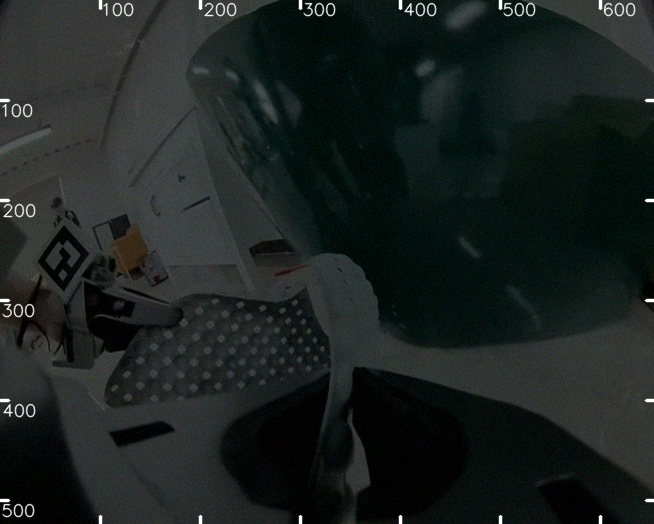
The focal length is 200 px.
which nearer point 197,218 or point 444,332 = point 444,332
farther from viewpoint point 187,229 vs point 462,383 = point 187,229
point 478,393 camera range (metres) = 0.254
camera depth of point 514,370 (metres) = 0.257
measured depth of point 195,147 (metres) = 0.599
